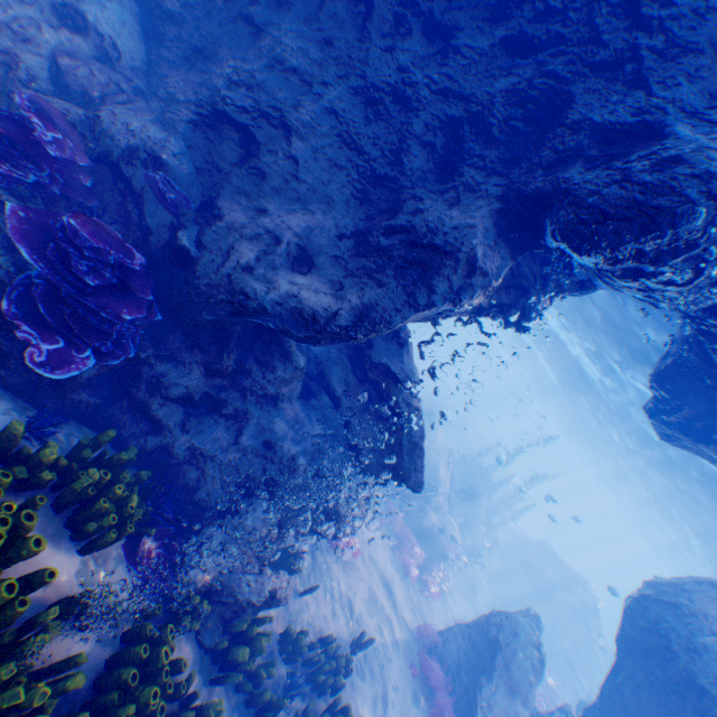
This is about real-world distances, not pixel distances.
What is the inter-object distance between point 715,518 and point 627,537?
5172cm

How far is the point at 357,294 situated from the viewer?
562cm

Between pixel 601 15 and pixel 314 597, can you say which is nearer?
pixel 601 15

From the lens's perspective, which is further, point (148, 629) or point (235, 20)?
point (235, 20)

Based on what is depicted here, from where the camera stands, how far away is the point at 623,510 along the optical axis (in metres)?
46.7

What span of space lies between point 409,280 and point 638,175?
301 cm

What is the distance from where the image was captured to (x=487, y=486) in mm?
28688

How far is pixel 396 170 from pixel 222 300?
11.7ft

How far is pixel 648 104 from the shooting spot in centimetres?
463

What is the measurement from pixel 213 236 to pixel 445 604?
21476mm

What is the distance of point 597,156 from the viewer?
187 inches

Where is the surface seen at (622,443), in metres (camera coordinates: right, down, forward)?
(20.13, 6.46, 27.36)

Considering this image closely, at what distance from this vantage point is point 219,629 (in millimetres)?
5629

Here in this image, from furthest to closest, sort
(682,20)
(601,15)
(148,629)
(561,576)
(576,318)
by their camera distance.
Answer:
1. (561,576)
2. (576,318)
3. (601,15)
4. (682,20)
5. (148,629)

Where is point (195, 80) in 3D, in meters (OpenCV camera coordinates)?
(-2.96, -5.05, 6.50)

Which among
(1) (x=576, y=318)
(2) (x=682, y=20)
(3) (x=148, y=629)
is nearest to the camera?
(3) (x=148, y=629)

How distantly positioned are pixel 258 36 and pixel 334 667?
12.3 meters

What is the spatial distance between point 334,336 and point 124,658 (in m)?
4.59

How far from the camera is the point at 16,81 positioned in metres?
5.47

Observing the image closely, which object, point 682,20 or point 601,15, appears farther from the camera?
point 601,15

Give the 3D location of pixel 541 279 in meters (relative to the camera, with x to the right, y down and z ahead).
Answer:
(3.53, -1.52, 6.91)

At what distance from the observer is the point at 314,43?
19.6 feet

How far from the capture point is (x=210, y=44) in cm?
651
